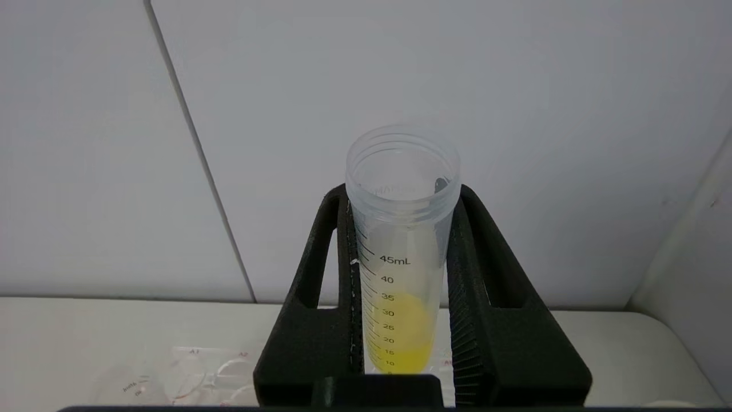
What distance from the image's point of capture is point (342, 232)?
0.108 meters

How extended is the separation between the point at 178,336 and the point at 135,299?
0.102 meters

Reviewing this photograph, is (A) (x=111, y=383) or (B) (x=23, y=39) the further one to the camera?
(A) (x=111, y=383)

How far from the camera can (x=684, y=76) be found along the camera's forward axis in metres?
0.251

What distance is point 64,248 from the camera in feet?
1.245

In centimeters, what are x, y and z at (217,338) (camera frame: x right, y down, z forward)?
(-14.8, 12.5, 36.2)

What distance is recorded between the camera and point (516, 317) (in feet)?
0.252

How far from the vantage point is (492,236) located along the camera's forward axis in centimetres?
10.1

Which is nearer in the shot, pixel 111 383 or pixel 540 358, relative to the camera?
pixel 540 358

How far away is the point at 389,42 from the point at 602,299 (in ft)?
1.106

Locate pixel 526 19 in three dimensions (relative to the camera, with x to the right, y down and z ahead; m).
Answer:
(0.099, -0.120, 0.232)

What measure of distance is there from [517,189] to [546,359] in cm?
26.2

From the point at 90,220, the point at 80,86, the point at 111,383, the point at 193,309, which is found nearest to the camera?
the point at 80,86

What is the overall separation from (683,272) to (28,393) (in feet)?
1.935

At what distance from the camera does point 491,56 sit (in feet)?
0.807

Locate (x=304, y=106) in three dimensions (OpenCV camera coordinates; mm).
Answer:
(-47, -76, 272)

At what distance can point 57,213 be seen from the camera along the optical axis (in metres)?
0.350

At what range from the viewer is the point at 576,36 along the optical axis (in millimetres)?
237

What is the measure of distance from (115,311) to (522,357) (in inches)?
17.63

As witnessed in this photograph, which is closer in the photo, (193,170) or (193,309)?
(193,170)

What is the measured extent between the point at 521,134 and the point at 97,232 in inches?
15.70

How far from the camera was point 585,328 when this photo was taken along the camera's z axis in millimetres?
356

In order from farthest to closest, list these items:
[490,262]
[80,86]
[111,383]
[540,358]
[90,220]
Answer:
[90,220] > [111,383] > [80,86] > [490,262] > [540,358]
